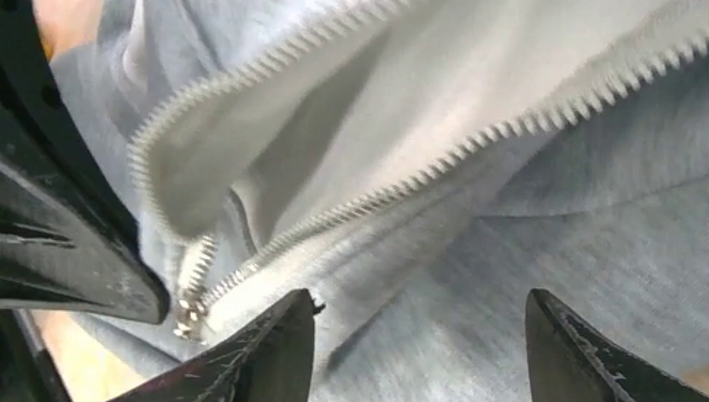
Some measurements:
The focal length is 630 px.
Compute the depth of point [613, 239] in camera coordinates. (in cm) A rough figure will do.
~17 centimetres.
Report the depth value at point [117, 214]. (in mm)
~219 millimetres.
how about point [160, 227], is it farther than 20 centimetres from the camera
No.
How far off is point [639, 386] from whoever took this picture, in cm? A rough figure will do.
~8 centimetres.
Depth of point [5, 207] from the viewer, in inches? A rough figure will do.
~8 inches.
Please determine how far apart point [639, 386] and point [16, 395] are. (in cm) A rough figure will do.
~44 centimetres.
